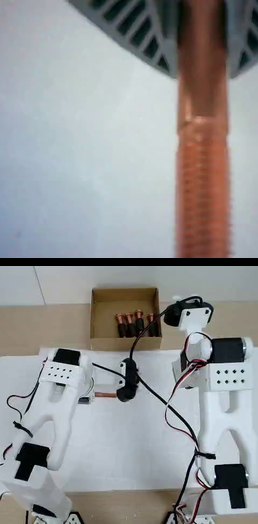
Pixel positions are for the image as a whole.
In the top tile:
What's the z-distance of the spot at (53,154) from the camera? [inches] 7.2 in
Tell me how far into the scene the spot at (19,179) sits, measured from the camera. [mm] 193 mm
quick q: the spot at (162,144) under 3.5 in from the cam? no
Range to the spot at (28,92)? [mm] 161 mm
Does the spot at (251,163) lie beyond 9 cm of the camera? yes
